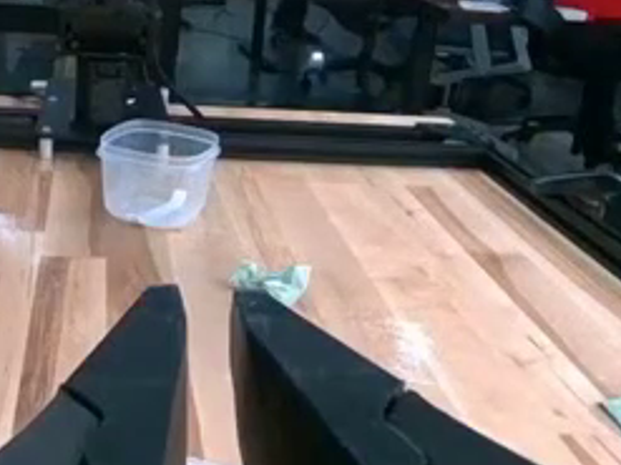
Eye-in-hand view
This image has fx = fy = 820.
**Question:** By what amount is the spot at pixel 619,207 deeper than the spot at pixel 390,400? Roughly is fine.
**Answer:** I'd say 67 cm.

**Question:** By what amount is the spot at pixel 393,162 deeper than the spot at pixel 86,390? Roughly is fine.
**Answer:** I'd say 75 cm.

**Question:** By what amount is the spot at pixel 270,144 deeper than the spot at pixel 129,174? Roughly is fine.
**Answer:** I'd say 20 cm.

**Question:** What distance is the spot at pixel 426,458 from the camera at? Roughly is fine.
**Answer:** Roughly 7 cm.

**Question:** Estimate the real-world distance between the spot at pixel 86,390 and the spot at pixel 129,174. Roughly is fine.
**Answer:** Around 53 cm.

